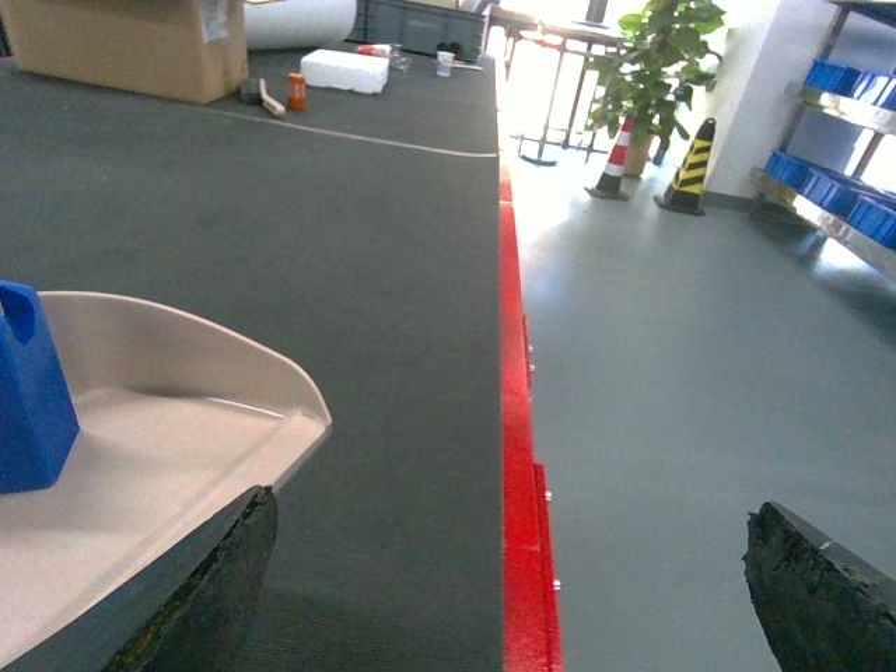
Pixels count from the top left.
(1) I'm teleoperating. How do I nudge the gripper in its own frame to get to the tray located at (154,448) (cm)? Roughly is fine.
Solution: You'd move 17 centimetres to the left, 12 centimetres down and 14 centimetres forward.
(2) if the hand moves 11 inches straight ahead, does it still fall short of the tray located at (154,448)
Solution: no
